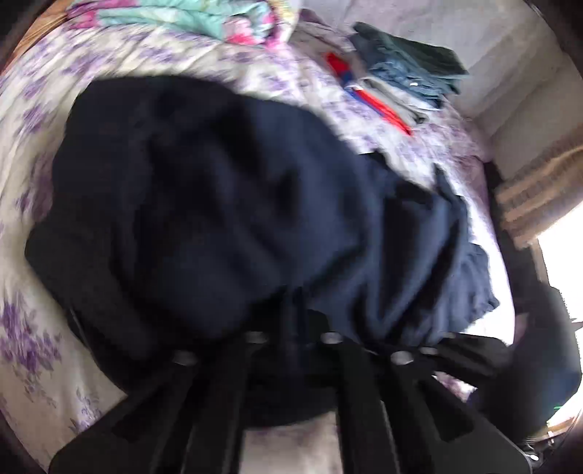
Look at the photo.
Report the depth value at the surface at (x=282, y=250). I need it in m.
around 0.110 meters
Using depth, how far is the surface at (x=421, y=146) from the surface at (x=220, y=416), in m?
around 0.579 meters
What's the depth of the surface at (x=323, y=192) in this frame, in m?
around 0.124 meters
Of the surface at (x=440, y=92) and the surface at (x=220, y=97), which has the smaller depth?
the surface at (x=220, y=97)
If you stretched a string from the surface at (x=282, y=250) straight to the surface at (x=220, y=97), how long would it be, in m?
around 0.080 meters
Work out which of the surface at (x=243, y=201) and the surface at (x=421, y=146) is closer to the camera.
the surface at (x=243, y=201)
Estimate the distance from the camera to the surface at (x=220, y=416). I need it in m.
around 0.042 meters
